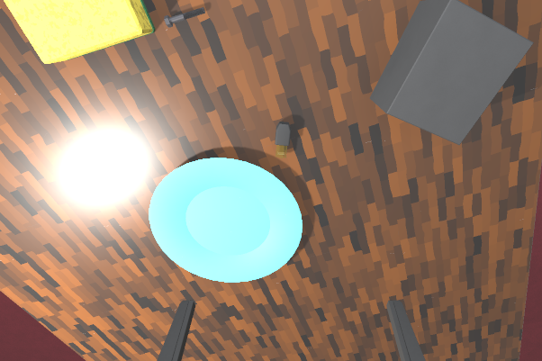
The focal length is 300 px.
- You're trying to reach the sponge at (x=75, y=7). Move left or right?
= left
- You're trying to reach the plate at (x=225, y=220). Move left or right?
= left
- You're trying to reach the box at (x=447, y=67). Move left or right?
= right
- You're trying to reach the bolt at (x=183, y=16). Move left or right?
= left
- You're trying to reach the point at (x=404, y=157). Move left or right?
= right
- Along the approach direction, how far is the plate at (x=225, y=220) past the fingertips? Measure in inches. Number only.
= 8.1
